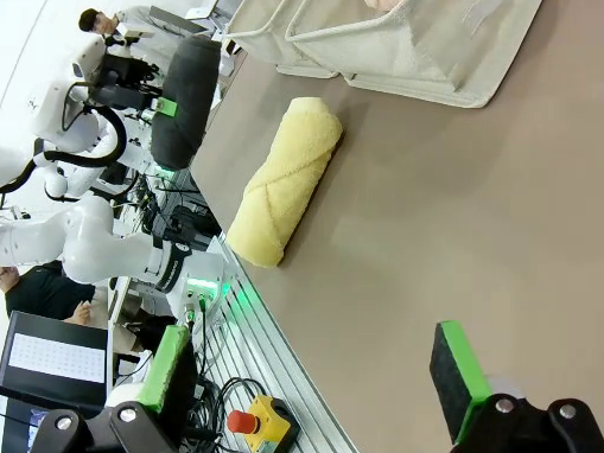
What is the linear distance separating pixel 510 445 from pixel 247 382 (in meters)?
0.781

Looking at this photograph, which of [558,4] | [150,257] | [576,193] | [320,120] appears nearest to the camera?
[576,193]

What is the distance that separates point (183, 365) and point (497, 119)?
1.099 ft

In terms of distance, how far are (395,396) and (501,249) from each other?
150 millimetres

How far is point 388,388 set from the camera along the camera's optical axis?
0.350 meters

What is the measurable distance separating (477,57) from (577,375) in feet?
0.922

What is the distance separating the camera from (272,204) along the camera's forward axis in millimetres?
533

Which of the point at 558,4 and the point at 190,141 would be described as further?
the point at 190,141

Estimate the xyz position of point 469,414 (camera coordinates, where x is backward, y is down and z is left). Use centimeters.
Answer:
(-9.8, 4.9, -4.3)

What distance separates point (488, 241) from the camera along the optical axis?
31.8 cm

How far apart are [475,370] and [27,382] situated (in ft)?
4.062

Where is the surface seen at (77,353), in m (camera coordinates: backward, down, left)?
(-1.157, 0.387, 0.686)

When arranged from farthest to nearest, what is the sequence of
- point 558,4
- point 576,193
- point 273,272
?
point 273,272 > point 558,4 > point 576,193

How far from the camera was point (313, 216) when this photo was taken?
541 mm

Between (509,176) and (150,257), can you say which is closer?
(509,176)

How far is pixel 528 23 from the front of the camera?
0.335m

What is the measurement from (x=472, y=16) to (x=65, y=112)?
64.2cm

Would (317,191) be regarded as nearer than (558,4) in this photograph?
No

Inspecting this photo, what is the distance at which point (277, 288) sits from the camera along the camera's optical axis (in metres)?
0.557

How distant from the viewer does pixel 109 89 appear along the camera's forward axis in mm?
625

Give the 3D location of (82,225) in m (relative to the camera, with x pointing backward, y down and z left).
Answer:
(-0.872, -0.001, 0.486)

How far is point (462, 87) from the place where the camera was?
1.191ft

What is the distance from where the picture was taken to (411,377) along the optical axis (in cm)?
33.4
